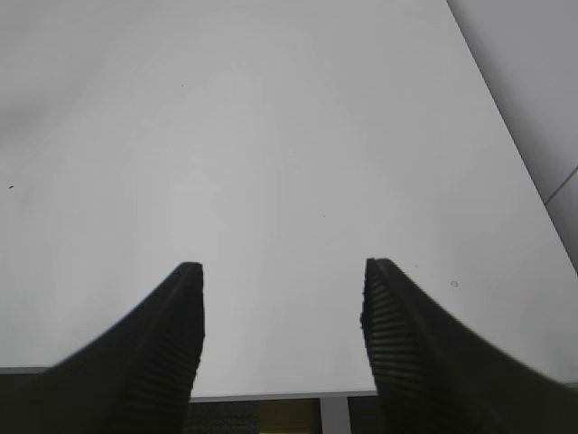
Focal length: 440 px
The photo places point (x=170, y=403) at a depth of 8.9 cm.
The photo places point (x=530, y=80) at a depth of 50.5 cm.
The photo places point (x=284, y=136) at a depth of 46.5 cm.
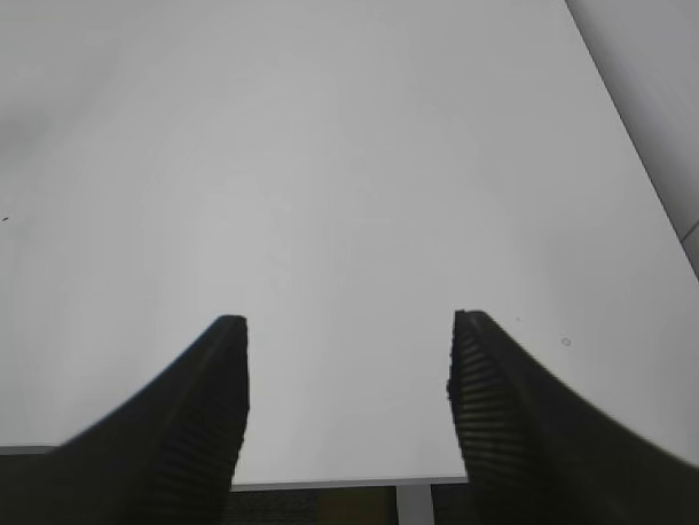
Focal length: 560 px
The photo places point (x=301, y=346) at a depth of 36.6 cm.
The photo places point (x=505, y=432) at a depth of 8.9 cm.
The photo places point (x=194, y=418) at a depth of 8.4 cm.
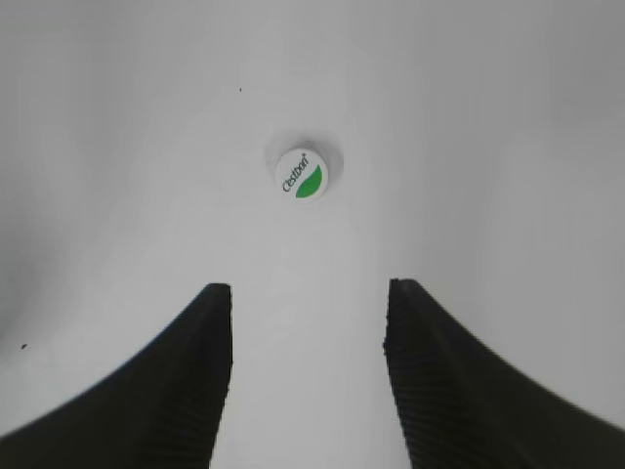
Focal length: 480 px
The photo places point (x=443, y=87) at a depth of 25.5 cm.
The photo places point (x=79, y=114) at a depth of 26.7 cm.
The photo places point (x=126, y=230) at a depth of 27.9 cm.
